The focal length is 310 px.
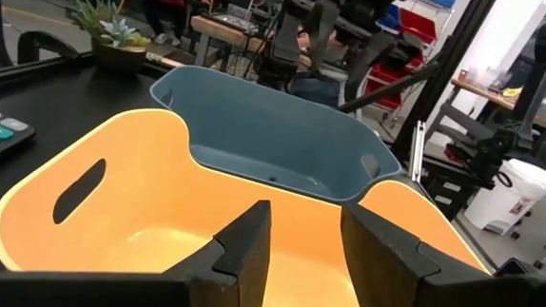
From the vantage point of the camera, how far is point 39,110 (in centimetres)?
44.7

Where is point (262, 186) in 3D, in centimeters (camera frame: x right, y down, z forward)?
(-1.1, 3.3, 30.2)

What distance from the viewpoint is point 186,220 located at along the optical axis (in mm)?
309

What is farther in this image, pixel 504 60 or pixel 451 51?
pixel 504 60

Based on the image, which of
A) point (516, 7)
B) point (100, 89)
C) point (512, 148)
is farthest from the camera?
point (516, 7)

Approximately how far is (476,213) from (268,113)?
12.573ft

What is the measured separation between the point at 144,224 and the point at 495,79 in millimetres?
4210

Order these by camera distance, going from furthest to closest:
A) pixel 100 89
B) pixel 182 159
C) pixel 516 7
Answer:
1. pixel 516 7
2. pixel 100 89
3. pixel 182 159

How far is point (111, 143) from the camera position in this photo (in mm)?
228

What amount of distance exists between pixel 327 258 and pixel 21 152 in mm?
372

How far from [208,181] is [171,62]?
2.058 feet

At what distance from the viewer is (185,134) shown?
0.907 ft

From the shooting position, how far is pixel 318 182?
519 millimetres

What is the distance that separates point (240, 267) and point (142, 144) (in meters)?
0.223

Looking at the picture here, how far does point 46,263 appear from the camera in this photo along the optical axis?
0.575ft

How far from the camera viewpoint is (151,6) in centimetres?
344.2

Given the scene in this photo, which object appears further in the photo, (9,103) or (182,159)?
(9,103)

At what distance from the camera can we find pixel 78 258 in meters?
0.212

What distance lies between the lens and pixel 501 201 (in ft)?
10.783

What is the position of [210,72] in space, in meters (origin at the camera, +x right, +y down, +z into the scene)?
(-0.088, -0.114, 0.441)

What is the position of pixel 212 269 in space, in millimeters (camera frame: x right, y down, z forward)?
(-12, 23, 61)

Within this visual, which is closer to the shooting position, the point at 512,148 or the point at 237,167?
the point at 237,167

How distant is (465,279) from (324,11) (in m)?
0.402
